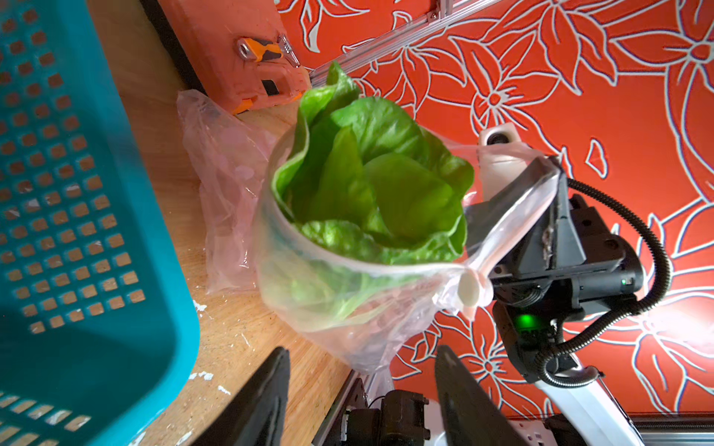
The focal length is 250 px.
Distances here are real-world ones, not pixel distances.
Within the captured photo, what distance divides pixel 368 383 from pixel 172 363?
0.550 metres

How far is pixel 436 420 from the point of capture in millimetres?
433

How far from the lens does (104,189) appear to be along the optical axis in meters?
0.138

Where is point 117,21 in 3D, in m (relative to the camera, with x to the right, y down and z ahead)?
(-0.247, -0.184, 0.252)

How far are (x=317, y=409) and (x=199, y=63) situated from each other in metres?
0.482

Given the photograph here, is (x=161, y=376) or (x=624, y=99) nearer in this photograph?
(x=161, y=376)

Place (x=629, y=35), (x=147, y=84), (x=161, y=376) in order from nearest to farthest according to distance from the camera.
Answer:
(x=161, y=376), (x=147, y=84), (x=629, y=35)

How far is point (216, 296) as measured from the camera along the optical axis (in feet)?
0.928

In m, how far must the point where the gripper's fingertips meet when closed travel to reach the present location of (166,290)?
0.121

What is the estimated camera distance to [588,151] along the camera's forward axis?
0.580 m

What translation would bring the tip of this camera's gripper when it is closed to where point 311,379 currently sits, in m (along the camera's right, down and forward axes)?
(-0.080, 0.197, 0.308)

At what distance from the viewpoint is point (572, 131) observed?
0.588m

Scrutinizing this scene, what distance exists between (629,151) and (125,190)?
849 mm

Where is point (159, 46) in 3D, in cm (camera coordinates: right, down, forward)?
(-23.4, -18.4, 28.8)

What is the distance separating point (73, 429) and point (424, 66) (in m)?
0.802

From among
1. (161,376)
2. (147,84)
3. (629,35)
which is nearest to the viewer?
(161,376)

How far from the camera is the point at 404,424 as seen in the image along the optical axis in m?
0.412

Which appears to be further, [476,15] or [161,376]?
[476,15]

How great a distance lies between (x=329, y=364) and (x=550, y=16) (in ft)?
2.879

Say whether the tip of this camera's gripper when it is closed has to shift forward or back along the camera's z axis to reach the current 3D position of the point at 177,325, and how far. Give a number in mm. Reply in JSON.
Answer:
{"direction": "forward", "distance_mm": 48}

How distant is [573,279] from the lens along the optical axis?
0.653 ft

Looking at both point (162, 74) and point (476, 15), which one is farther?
point (476, 15)

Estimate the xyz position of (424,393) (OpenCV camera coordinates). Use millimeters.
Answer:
(184, 480, 721)

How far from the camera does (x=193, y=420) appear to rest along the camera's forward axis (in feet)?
0.760

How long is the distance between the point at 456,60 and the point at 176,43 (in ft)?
2.056

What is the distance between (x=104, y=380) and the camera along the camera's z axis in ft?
0.425

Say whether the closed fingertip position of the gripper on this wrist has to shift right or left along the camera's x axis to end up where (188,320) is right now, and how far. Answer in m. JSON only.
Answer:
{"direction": "left", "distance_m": 0.103}
